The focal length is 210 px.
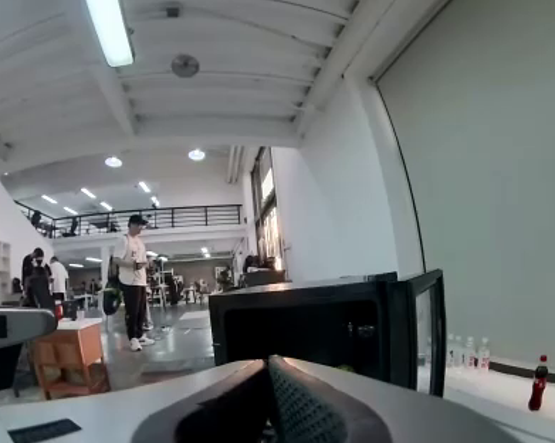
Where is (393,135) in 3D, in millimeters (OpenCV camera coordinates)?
(945, -717, 1636)

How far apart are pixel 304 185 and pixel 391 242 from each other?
1.63 metres

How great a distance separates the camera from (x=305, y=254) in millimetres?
2898

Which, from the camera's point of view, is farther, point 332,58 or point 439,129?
point 332,58

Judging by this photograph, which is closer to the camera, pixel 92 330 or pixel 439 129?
pixel 439 129

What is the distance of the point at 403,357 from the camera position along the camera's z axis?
12.21 inches

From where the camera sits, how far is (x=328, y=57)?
6.190 feet

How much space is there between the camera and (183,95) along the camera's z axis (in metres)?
2.14

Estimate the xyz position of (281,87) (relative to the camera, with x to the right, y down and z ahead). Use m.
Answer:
(0.059, -1.501, 2.267)

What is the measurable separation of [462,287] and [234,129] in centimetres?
273.5

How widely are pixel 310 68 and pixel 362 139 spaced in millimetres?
1038

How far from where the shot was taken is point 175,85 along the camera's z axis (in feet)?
6.48

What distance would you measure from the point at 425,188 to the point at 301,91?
175.0cm

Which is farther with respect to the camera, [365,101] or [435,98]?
[365,101]

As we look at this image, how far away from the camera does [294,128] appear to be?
2.87 meters

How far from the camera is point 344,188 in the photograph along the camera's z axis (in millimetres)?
1985

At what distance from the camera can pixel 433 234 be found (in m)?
1.32
